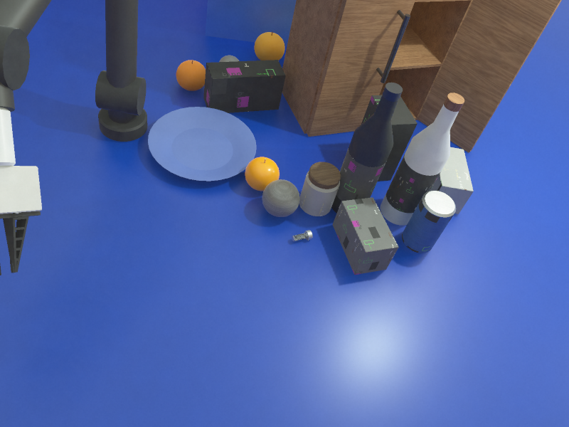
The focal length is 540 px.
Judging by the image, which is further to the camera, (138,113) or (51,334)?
(138,113)

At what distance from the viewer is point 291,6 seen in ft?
4.530

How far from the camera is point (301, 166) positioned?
1.177 m

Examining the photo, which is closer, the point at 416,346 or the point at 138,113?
the point at 416,346

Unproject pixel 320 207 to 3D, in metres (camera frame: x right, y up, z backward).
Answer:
(0.071, 0.012, -1.061)

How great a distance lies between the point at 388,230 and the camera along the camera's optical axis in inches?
39.35

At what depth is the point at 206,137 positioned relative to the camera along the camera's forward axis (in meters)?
1.176

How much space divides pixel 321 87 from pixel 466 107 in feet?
1.189

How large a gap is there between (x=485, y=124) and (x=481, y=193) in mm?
163

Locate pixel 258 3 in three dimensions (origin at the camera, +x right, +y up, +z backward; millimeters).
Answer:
(-66, 536, -1371)

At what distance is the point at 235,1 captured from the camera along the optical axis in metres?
1.364

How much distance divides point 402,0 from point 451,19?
203mm

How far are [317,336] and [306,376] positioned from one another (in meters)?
0.075

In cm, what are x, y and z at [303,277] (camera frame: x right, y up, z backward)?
(3.5, -11.9, -98.8)

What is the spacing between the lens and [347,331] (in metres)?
0.932

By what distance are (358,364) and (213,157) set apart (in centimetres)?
52.2

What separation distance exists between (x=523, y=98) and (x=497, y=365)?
0.873m

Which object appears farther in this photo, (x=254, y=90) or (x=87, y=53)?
(x=87, y=53)

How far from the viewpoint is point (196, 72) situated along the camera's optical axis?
1229 millimetres

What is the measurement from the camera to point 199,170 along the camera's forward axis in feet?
3.637

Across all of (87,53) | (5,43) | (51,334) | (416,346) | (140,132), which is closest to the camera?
(5,43)

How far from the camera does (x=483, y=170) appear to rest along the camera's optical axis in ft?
4.188

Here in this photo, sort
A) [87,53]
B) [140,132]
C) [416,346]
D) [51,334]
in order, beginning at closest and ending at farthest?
1. [51,334]
2. [416,346]
3. [140,132]
4. [87,53]
